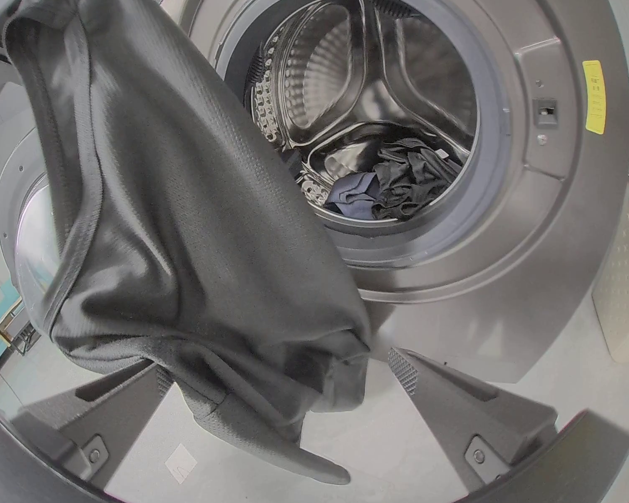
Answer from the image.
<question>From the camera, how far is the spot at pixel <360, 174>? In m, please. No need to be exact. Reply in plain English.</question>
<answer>From the lens, the spot at pixel <360, 174> is about 0.43 m away.</answer>
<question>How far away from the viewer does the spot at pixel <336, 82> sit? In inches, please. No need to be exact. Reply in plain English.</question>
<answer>The depth of the spot at pixel <336, 82> is 15 in.</answer>
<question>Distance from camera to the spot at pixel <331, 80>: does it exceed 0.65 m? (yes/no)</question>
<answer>No</answer>
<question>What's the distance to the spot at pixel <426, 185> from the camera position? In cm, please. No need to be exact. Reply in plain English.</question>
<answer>The spot at pixel <426, 185> appears at a camera distance of 33 cm.</answer>
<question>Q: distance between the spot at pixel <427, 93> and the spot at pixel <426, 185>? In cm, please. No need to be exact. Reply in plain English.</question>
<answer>The direct distance between the spot at pixel <427, 93> and the spot at pixel <426, 185> works out to 19 cm.</answer>
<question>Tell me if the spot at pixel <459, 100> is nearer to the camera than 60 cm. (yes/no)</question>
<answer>Yes</answer>
